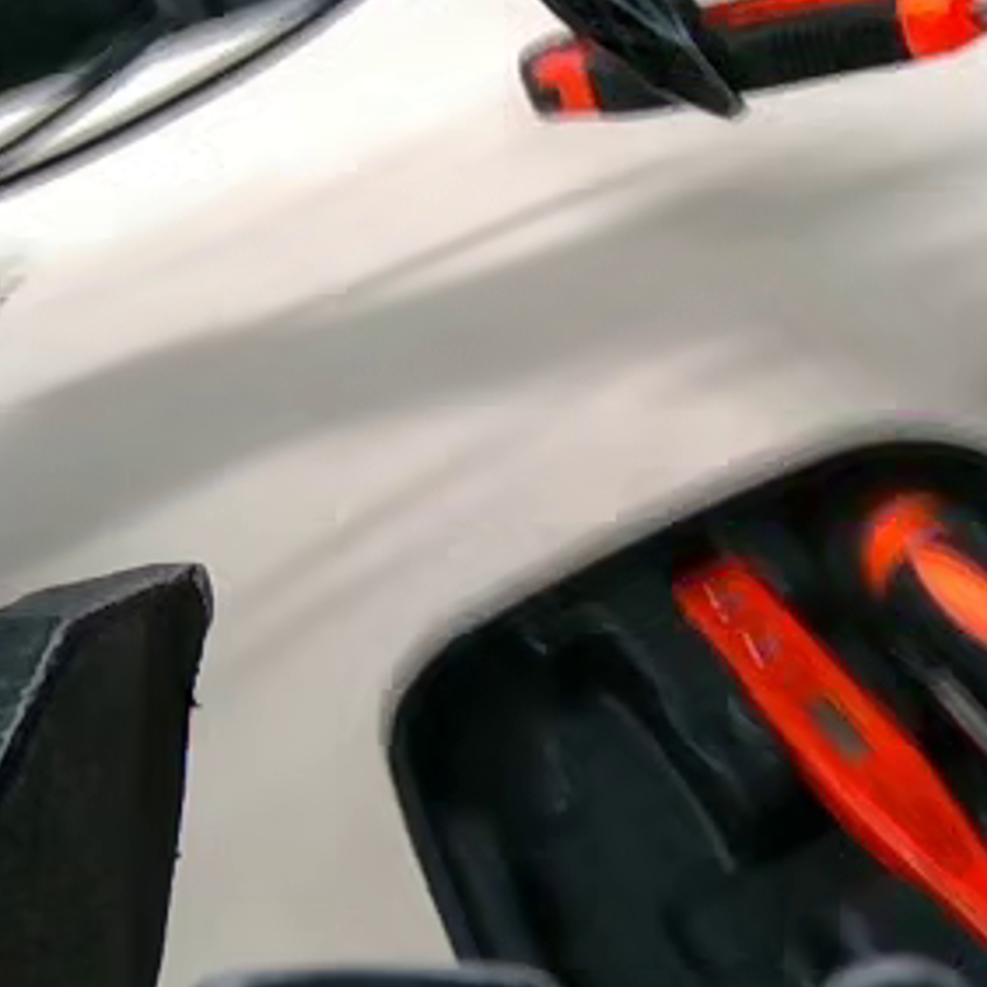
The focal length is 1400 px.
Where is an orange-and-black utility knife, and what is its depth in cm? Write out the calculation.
Location: (859, 761)
Opposite edges: (840, 821), (927, 756)
Size in pixels = √((927 − 840)² + (821 − 756)²) = 109 px
Real size ≈ 1.8 cm
Depth = focal length × real size ÷ size in pixels = 1400 × 1.8 ÷ 109 = 23.1 cm
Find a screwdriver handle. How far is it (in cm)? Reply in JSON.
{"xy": [904, 8], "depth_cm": 27.0}
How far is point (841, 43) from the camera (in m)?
0.28
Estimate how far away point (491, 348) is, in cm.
39.4
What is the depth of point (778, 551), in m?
0.27
